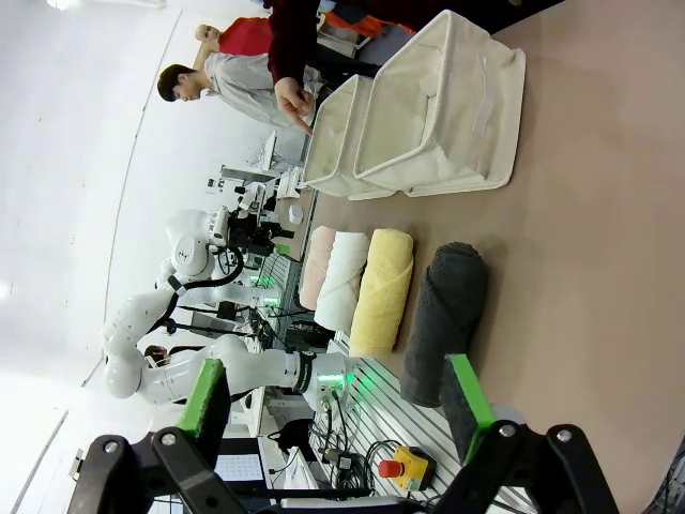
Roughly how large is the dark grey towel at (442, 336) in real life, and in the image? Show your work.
Real span ~ 21.1 cm
Edges: (428, 406), (463, 243)
Span in pixels = sqrt((463 - 428)**2 + (406 - 243)**2) = 167 px
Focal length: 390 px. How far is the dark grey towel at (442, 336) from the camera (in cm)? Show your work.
Depth = focal length * real span / span in pixels = 390 * 21.1 / 167 = 49.3 cm
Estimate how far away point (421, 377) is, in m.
0.468
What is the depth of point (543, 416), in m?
0.352
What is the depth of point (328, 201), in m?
1.203
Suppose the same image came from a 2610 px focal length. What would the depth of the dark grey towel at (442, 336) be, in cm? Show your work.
Depth = focal length * real span / span in pixels = 2610 * 21.1 / 167 = 329.8 cm
